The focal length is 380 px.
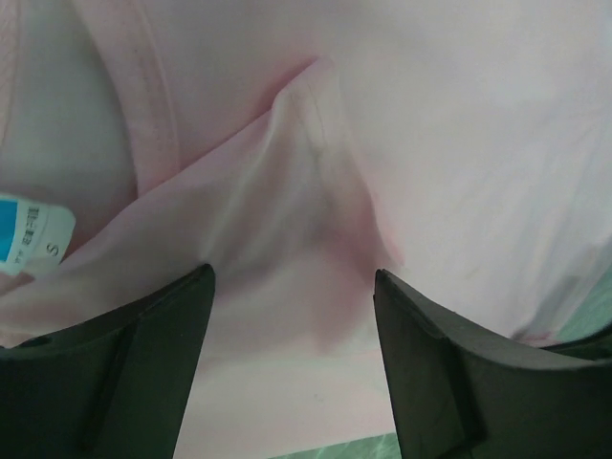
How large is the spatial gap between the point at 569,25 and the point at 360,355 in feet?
0.692

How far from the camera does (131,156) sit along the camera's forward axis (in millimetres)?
116

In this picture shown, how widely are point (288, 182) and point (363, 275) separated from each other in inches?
2.85

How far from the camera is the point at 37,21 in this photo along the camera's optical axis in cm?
9.1

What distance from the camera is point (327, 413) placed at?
9.56 inches

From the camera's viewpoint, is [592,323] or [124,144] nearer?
[124,144]

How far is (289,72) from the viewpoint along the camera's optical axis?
0.424 ft

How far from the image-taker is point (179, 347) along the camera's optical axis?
0.117m

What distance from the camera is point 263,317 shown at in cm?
17.2

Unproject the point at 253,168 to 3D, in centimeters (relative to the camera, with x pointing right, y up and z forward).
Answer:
(-1.9, 2.3, 13.7)

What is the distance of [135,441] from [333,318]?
4.67 inches

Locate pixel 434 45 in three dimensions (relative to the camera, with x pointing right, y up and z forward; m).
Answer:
(0.054, 0.078, 0.155)

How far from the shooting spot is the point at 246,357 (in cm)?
17.8

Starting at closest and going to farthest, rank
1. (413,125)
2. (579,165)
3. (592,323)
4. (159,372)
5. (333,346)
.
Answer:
(159,372)
(413,125)
(333,346)
(579,165)
(592,323)

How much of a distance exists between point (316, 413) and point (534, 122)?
0.220m

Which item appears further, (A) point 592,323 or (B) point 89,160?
(A) point 592,323

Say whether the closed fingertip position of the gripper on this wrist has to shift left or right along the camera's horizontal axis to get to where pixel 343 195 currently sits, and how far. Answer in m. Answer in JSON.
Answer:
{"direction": "right", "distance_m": 0.023}

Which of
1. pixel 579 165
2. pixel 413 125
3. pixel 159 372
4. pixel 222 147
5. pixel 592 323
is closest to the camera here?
pixel 159 372

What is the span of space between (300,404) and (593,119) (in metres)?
0.267

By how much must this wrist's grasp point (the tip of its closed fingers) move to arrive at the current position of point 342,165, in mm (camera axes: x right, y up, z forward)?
(22, 45, 8)

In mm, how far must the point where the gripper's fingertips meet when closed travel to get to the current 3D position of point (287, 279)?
22

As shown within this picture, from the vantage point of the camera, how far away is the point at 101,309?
0.429ft

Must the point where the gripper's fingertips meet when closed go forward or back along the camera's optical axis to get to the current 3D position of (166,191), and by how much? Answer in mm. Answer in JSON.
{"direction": "back", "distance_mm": 24}

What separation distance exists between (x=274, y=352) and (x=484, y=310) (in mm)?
208

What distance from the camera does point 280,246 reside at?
161 millimetres

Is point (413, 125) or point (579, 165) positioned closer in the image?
point (413, 125)

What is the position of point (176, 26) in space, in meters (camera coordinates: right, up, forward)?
(-0.037, 0.059, 0.106)
